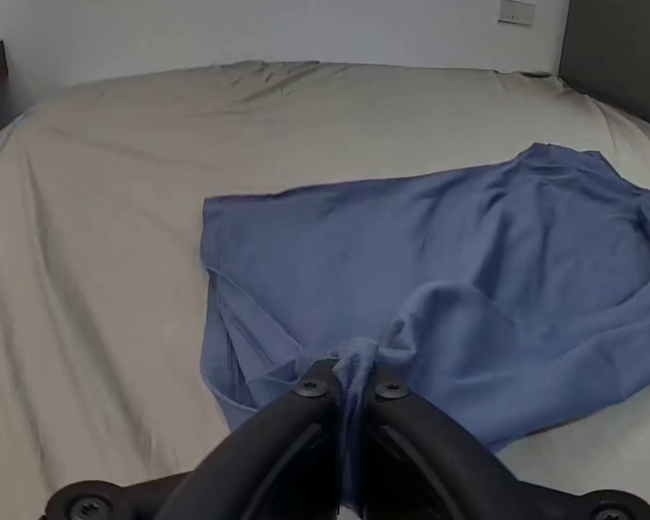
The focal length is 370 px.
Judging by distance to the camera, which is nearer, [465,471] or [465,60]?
[465,471]

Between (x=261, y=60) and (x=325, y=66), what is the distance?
22.6 cm

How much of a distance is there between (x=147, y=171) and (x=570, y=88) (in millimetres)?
1510

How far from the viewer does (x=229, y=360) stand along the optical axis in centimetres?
25.9

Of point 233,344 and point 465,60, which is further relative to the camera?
point 465,60

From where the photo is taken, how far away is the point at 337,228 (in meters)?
0.373

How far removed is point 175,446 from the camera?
0.213 m

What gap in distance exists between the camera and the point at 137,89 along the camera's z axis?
0.910m

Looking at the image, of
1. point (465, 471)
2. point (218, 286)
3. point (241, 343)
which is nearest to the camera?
point (465, 471)

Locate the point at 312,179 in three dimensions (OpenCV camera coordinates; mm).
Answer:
(-18, -107, 485)

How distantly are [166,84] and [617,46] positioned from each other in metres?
1.517

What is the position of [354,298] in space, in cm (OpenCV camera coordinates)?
(2.4, 3.2, 30.0)

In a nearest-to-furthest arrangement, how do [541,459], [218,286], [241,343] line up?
1. [541,459]
2. [241,343]
3. [218,286]

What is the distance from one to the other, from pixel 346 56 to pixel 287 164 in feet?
2.770

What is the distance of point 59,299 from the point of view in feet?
0.992

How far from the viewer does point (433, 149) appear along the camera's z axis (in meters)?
0.573

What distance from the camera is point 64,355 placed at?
256mm

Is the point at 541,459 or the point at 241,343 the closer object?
the point at 541,459

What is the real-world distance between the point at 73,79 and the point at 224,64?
587 millimetres

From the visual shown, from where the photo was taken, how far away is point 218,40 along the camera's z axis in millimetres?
1045

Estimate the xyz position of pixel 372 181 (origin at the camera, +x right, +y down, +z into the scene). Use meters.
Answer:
(0.060, -0.100, 0.459)

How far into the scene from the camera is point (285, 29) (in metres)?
1.051

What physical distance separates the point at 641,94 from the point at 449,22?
2.435 ft
